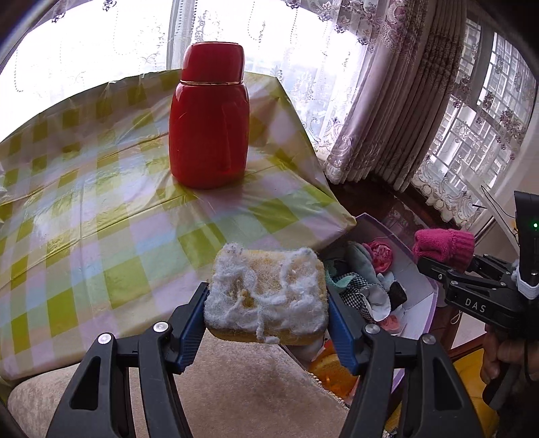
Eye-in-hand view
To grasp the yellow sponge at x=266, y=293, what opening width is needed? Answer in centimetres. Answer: Close to 5.9 cm.
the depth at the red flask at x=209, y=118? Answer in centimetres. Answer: 23.6 cm, roughly.
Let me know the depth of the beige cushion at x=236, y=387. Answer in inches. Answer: 4.8 in, roughly.
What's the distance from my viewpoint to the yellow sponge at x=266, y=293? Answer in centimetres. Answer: About 9.7 cm from the camera.
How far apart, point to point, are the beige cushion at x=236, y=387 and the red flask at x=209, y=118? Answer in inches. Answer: Roughly 11.5 in in a straight line.
